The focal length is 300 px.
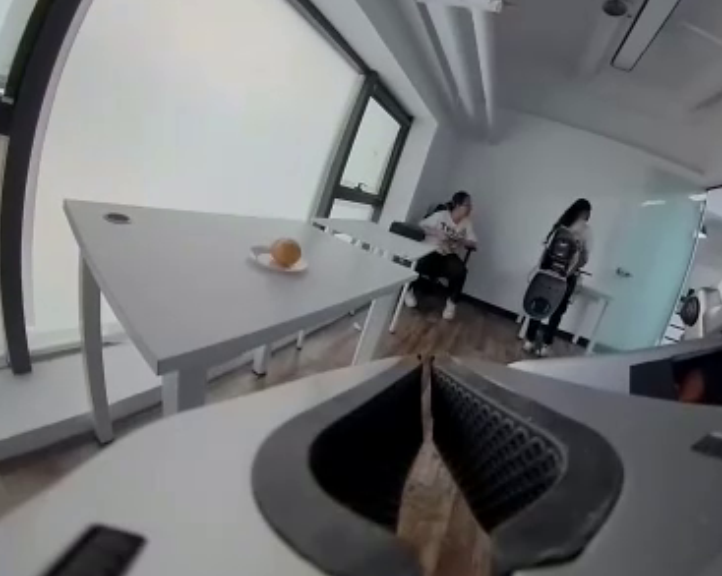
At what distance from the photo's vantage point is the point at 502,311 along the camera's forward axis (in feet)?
10.221

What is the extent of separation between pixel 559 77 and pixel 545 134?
737mm

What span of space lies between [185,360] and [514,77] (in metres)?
3.727

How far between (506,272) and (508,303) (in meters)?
0.358

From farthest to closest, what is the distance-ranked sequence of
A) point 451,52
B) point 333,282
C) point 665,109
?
point 665,109
point 451,52
point 333,282

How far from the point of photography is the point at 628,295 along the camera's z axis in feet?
8.072

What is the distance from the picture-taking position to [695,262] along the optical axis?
2.023m

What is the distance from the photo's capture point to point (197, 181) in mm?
1174

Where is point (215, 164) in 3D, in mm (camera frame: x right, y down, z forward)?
(-656, -502, 1199)

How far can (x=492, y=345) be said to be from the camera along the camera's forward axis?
97.96 inches

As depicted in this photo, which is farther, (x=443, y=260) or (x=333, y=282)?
(x=443, y=260)

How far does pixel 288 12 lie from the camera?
1.000m

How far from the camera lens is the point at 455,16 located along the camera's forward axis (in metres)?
1.015

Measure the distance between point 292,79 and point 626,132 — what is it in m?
3.389

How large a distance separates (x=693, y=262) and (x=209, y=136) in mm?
4362

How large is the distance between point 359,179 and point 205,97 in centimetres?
138.3

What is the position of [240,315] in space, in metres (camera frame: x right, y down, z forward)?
(-0.188, 0.047, 0.480)

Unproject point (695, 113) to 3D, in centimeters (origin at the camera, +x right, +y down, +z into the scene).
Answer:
(357.9, -167.8, 153.7)

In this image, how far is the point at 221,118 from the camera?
1.098 meters

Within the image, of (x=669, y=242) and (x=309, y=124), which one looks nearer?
(x=309, y=124)

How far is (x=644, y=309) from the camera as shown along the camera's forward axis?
94.75 inches

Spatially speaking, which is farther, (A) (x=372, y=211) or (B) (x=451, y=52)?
(A) (x=372, y=211)

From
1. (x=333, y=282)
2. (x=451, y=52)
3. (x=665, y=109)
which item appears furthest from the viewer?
(x=665, y=109)
